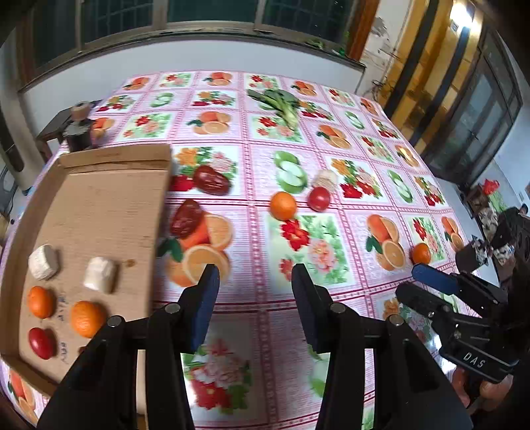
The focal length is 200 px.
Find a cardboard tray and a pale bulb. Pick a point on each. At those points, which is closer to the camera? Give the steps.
Cardboard tray: at (99, 205), depth: about 20.1 cm
Pale bulb: at (326, 180), depth: about 25.6 cm
Comparison: 20.1 < 25.6
Answer: cardboard tray
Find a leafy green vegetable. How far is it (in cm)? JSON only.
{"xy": [278, 103], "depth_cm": 38.6}
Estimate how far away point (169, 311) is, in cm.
7.4
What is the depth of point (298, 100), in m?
0.452
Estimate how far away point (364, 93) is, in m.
1.187
